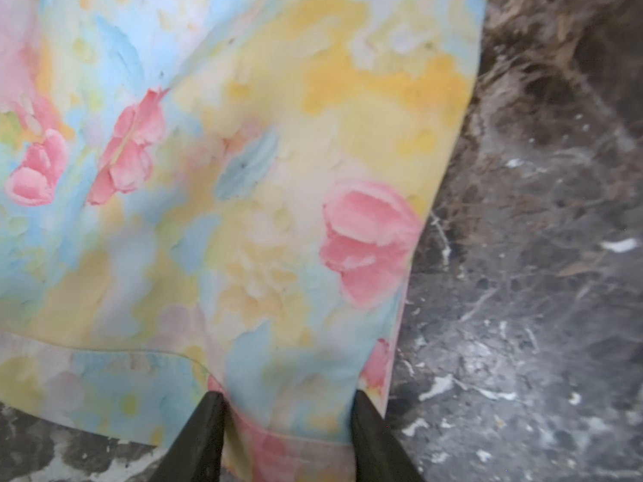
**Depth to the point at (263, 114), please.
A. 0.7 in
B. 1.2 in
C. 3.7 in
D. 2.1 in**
C

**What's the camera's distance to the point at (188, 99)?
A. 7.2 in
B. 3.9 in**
B

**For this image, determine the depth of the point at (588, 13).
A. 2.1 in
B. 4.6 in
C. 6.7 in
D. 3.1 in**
B

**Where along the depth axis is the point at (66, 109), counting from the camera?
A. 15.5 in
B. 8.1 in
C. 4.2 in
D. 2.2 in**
C

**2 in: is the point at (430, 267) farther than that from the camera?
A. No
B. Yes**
B

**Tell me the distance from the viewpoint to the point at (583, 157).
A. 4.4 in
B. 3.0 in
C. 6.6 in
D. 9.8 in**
A

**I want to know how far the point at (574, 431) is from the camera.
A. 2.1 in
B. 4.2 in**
B

